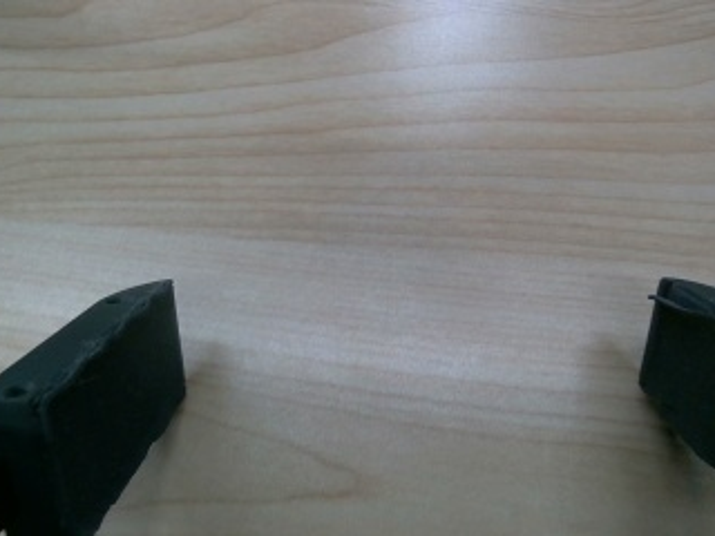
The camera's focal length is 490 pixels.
Input: Is pixel <642, 193> further back in the scene than pixel <231, 39>? True or false?
Output: false
Input: Is pixel <318, 383> further back in the scene than pixel <568, 94>? True or false?
Output: false
Input: Is pixel <240, 436> further back in the scene than pixel <492, 208>? True or false?
Output: false
